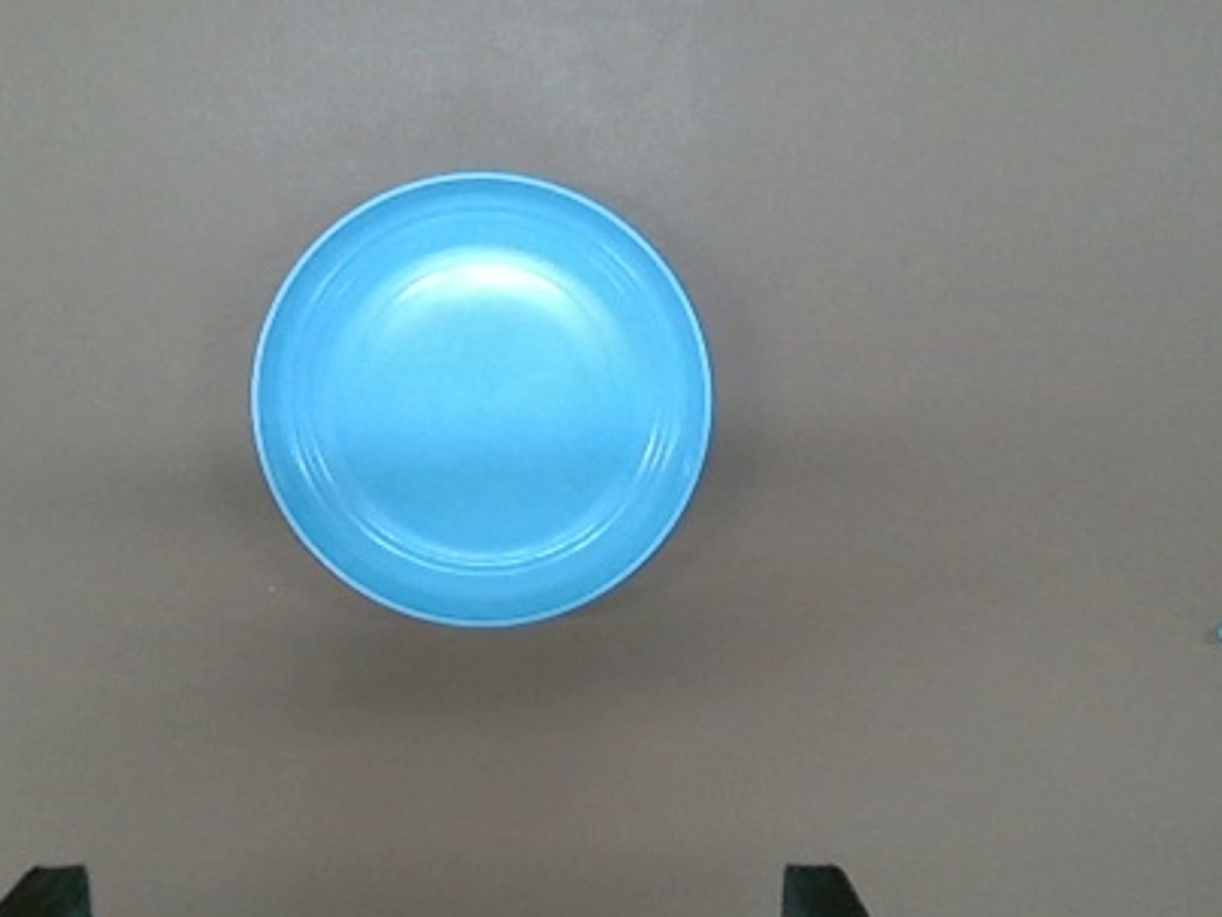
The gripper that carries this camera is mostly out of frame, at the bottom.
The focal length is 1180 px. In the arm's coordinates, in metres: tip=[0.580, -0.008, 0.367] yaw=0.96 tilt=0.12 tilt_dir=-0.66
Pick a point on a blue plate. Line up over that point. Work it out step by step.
Blue plate: at (482, 397)
Going straight down, the gripper lands at: (496, 421)
Offset right in the picture ≈ -0.005 m
Offset up in the picture ≈ 0.011 m
Picture right, in the arm's axes = (cos(yaw), sin(yaw)) = (cos(0.96), sin(0.96)) = (0.574, 0.819)
Picture up, in the arm's axes = (-sin(yaw), cos(yaw)) = (-0.819, 0.574)
Move = offset right × picture right + offset up × picture up = -0.005 × (0.574, 0.819) + 0.011 × (-0.819, 0.574) = (-0.012, 0.002) m
Goal = tip + move = (0.580, -0.008) + (-0.012, 0.002) = (0.568, -0.006) m
Distance to move = √((-0.012)² + 0.002²) = 0.012 m
Lined up before the move (within 0.02 m)? 0.012 < 0.02, so yes
